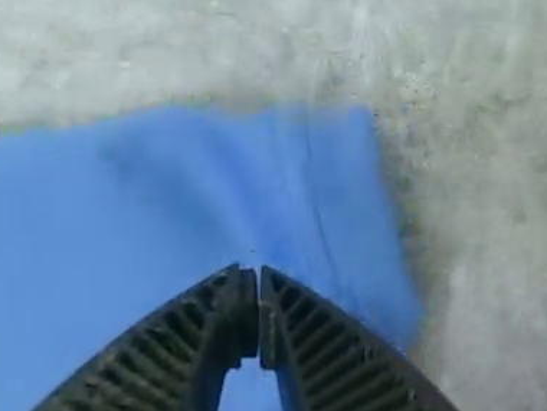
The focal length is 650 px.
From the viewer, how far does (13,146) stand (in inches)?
7.07

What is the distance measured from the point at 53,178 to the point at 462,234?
0.111 m

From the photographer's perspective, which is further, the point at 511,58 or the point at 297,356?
the point at 511,58

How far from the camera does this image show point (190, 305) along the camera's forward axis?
119 millimetres

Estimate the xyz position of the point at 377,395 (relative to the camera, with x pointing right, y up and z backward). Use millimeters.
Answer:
(15, -28, -97)

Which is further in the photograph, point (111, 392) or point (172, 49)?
point (172, 49)

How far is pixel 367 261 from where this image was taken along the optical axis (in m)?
0.166

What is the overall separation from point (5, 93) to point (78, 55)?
0.023 m

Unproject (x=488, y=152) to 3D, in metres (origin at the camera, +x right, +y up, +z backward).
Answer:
(0.057, 0.014, -0.170)

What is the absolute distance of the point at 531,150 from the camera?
0.169m

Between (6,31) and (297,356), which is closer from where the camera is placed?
(297,356)

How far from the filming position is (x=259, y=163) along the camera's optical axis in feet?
0.552

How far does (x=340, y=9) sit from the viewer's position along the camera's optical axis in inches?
6.60

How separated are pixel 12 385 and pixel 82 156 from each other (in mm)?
70

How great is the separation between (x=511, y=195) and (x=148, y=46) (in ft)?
0.339

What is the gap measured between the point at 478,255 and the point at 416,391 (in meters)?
0.087

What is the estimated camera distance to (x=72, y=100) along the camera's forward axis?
0.580 ft

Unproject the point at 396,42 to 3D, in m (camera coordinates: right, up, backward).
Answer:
(0.032, 0.042, -0.168)

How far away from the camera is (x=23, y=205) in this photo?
0.182m

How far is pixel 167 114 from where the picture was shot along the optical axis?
17.4 cm

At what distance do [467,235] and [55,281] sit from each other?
0.113m
